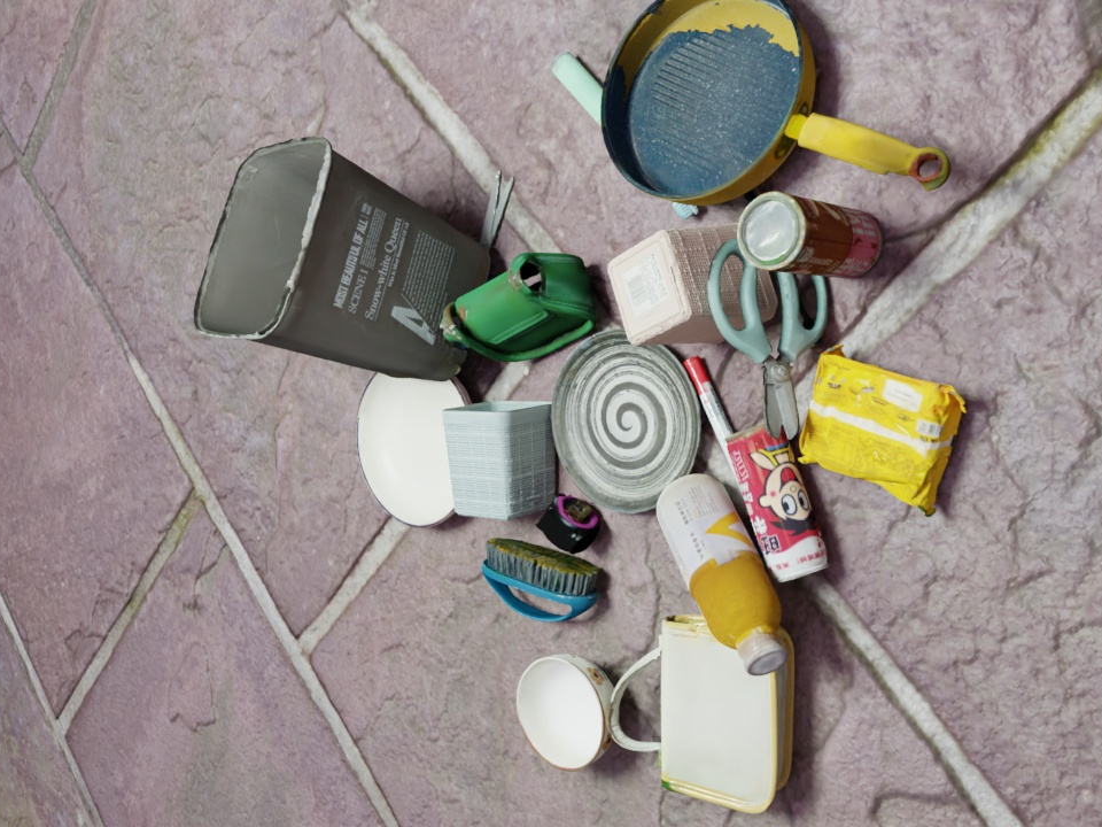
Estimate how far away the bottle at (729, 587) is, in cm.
90.6
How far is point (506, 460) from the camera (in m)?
1.034
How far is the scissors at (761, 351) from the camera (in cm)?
86.3
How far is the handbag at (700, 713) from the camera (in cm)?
96.6
